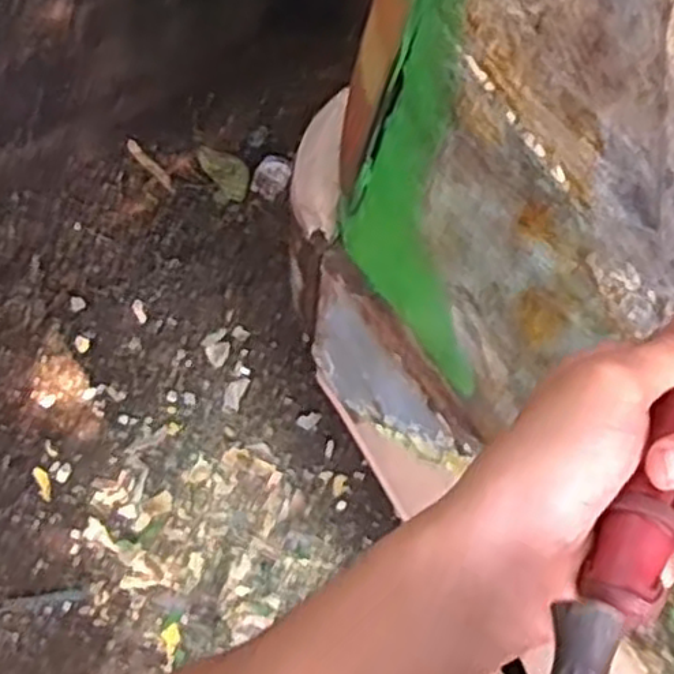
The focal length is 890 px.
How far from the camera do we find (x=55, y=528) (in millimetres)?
1371

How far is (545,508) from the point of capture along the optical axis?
0.881 feet

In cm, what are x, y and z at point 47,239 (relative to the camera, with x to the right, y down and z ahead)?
(-52.3, -17.6, 157.8)

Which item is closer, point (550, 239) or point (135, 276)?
point (550, 239)

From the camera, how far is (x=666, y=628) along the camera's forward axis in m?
0.609

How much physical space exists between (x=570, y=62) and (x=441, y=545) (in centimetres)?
26.7

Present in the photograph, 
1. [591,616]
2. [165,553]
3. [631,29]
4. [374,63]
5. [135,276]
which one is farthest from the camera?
[135,276]

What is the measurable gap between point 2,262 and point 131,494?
1.581ft

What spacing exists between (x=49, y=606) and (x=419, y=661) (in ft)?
3.805

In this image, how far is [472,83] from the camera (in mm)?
506

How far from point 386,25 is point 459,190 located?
117 millimetres

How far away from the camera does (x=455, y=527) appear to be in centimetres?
28.0

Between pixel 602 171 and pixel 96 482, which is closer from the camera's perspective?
pixel 602 171

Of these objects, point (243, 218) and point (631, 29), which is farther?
point (243, 218)

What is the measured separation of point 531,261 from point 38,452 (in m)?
1.091

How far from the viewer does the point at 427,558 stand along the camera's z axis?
0.286 metres

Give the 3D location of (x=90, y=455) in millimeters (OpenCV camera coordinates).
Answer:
(-402, 192, 1435)

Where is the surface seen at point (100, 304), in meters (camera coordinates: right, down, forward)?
(-0.416, -0.056, 1.542)

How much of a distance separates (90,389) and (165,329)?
16.7 cm

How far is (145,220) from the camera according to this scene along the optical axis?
5.382ft

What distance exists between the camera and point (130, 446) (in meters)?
1.451

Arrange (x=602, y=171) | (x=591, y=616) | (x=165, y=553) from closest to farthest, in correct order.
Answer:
(x=591, y=616) < (x=602, y=171) < (x=165, y=553)

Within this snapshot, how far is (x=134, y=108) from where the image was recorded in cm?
164.4
